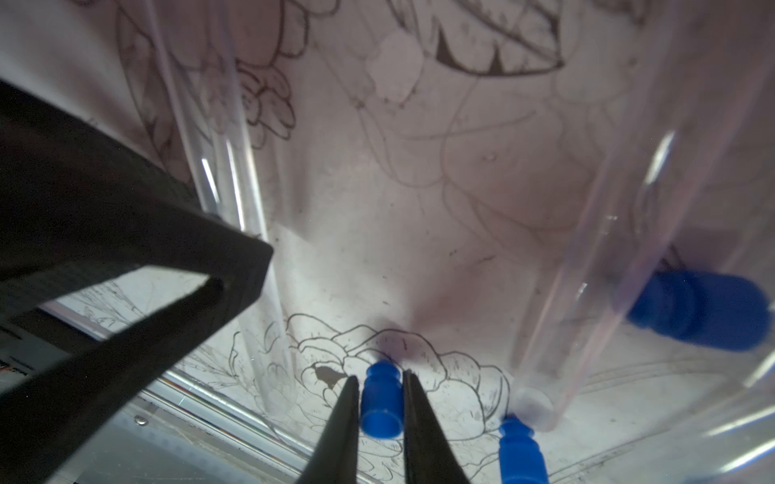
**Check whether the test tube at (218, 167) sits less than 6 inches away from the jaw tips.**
yes

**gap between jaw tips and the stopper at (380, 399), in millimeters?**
6 millimeters

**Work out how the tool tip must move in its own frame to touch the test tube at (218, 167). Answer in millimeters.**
left: 47 millimeters, then up: 70 millimeters, then forward: 15 millimeters

